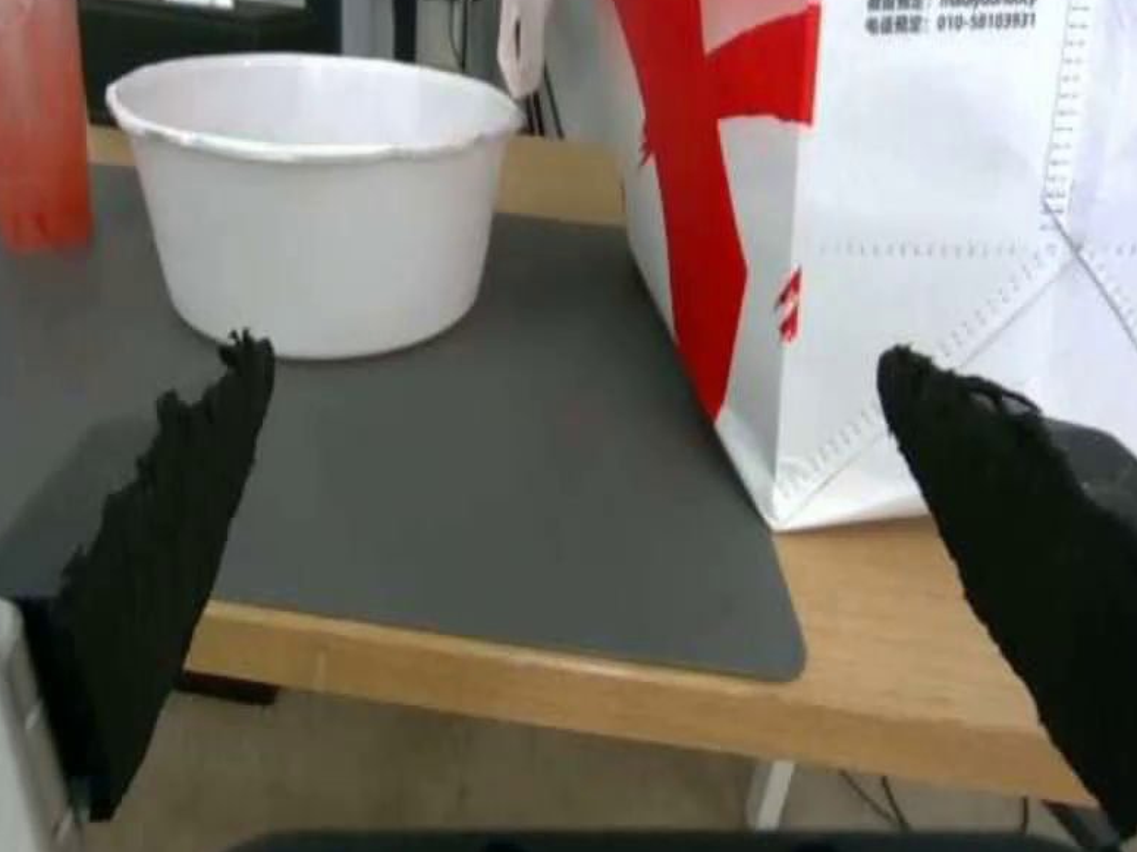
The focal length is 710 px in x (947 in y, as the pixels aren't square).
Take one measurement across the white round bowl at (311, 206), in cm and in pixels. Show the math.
True span: about 18.4 cm
Edges: (147, 206), (493, 206)
Span in the image = 493 - 147 = 346 px
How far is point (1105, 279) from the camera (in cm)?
28.6
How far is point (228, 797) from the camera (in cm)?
111.1
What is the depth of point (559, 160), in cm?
76.8
